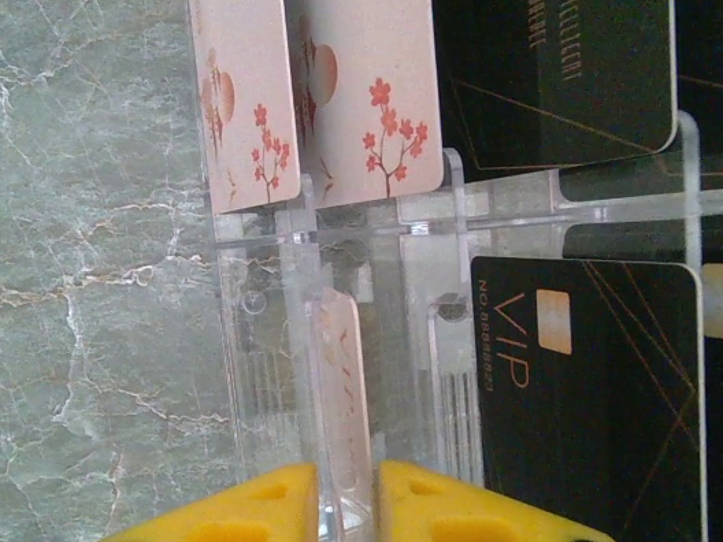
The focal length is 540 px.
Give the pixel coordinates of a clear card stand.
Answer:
[353, 233]

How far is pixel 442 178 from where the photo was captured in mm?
96

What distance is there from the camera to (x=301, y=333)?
6.36 inches

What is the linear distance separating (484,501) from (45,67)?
160 mm

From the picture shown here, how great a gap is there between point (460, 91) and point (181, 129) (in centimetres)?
8.9

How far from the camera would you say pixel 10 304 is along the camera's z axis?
0.155 meters

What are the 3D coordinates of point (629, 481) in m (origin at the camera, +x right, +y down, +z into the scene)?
(0.042, 0.033, 0.084)

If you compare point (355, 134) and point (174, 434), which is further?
point (174, 434)

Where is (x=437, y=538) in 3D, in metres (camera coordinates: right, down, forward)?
(0.010, 0.035, 0.069)

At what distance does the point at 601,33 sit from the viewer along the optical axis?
7.6cm

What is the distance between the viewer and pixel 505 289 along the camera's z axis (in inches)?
4.18

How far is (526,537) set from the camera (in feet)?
0.215

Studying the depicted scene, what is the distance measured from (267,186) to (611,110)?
7.3cm

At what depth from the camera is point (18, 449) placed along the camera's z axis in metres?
0.159

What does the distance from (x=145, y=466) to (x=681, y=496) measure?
14.5 cm

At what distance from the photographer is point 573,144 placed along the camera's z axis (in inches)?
3.28

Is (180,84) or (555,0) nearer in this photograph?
(555,0)

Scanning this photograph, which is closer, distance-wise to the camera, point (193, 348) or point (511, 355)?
point (511, 355)
